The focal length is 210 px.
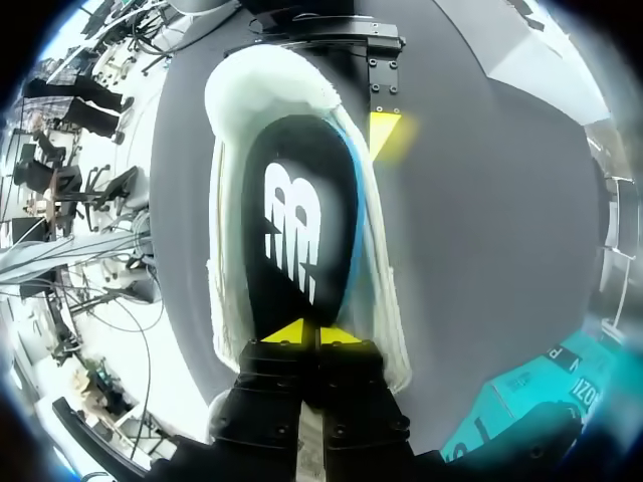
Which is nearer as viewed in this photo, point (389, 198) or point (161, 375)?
point (389, 198)

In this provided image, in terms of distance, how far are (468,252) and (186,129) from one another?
11.90 inches

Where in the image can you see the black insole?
[298,225]

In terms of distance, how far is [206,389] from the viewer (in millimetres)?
220

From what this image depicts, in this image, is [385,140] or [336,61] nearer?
[385,140]

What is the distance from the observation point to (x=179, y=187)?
18.3 cm

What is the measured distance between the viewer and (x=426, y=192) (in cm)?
14.8

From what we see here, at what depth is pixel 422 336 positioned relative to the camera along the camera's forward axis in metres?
0.163

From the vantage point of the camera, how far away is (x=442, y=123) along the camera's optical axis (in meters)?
0.136

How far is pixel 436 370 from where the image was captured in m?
0.165

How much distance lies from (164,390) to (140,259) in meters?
1.227

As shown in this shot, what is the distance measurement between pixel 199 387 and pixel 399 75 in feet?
1.458

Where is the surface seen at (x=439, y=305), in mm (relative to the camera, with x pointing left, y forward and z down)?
(-109, 158, 55)

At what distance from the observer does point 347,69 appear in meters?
0.142

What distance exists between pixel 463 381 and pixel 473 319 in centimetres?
8.9

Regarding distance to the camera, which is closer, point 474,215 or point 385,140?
point 385,140

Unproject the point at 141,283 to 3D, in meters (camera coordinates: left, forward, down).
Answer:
(0.827, 0.747, 0.192)

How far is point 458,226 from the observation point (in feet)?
0.481
